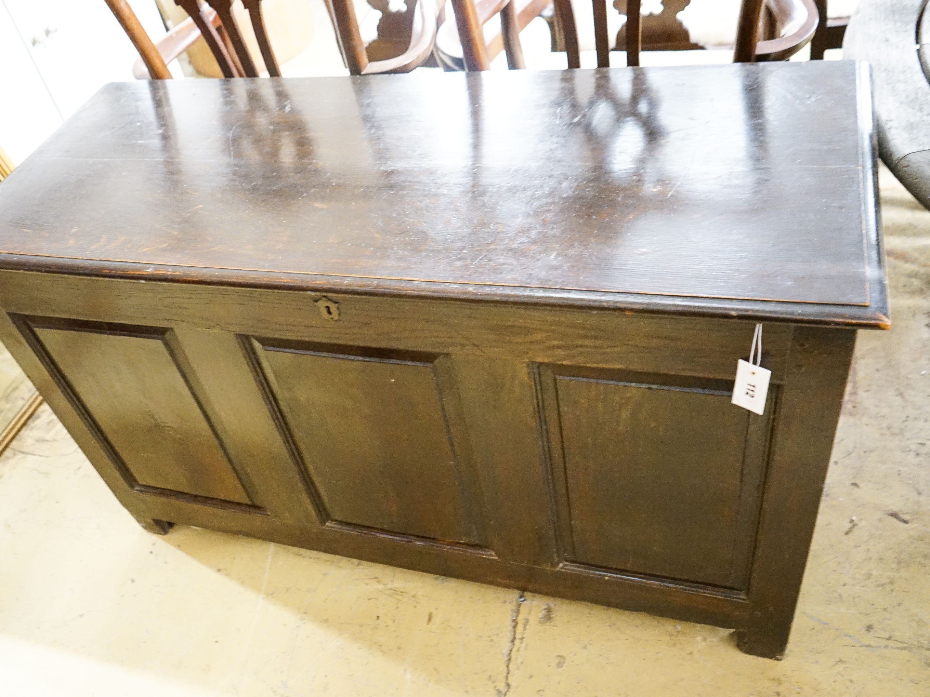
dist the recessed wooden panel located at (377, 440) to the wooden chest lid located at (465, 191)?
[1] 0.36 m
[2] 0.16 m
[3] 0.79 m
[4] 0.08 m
1
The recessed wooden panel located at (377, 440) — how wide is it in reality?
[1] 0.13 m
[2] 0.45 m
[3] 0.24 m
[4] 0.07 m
3
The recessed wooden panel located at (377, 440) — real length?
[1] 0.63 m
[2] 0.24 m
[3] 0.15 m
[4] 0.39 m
4
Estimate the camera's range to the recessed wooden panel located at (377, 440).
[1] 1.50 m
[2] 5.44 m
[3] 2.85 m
1
